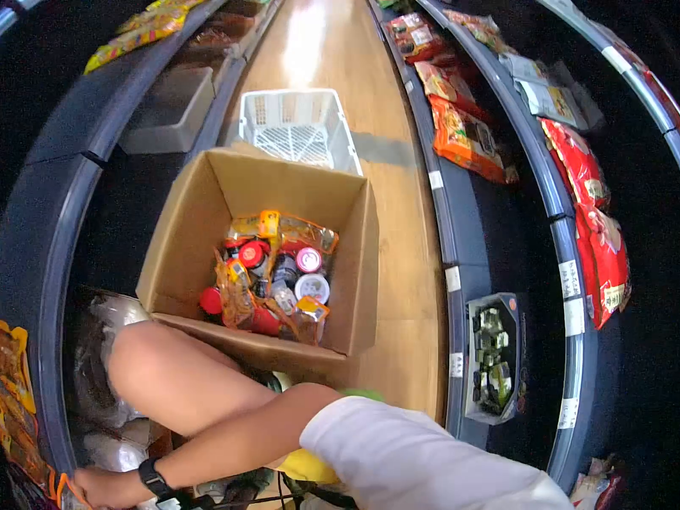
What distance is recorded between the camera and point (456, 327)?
27.12 inches

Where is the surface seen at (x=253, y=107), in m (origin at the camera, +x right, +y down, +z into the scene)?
(-0.312, -0.544, 0.816)

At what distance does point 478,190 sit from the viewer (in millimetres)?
812

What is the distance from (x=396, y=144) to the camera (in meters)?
1.01

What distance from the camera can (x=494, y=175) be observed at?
0.83 metres

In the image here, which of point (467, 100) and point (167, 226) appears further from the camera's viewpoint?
point (467, 100)

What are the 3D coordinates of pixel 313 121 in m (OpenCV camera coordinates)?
(-0.098, -0.519, 0.917)

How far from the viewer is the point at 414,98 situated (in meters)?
0.97

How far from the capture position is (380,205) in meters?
0.92

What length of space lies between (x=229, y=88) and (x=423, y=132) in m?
0.76

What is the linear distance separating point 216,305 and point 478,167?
3.069 feet

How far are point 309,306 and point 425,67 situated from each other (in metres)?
1.17

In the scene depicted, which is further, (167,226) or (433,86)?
(433,86)

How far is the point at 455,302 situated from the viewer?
2.323 feet

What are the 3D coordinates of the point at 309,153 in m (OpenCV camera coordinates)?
(-0.108, -0.371, 0.900)

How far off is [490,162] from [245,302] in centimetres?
94.3

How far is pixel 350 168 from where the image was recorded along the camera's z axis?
76.6 cm

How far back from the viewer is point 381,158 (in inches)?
38.49

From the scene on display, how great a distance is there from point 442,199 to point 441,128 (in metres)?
0.28

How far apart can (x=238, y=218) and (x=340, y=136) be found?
0.42 m
